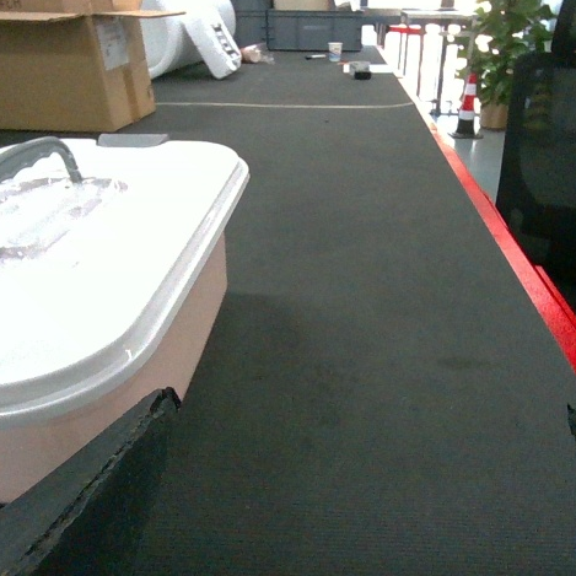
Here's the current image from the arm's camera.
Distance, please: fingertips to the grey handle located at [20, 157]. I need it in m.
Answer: The gap from the gripper tips to the grey handle located at [20, 157] is around 0.331 m.
